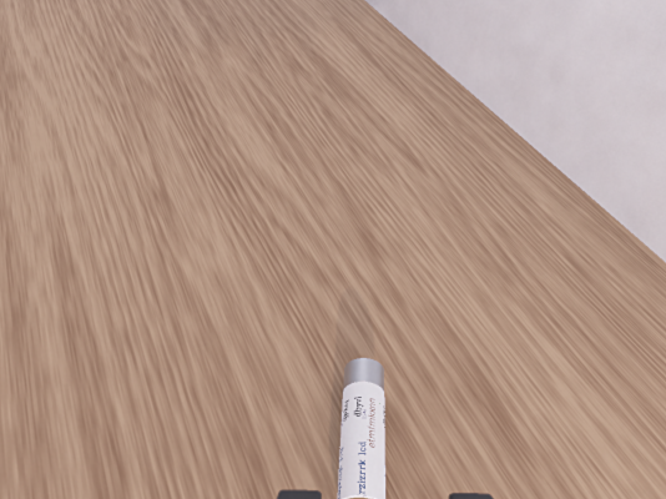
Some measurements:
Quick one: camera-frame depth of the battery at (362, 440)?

Approximately 9.2 in.

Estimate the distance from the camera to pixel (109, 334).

The camera is 10.7 in from pixel (109, 334).

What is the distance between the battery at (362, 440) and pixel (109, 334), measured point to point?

5.0 in

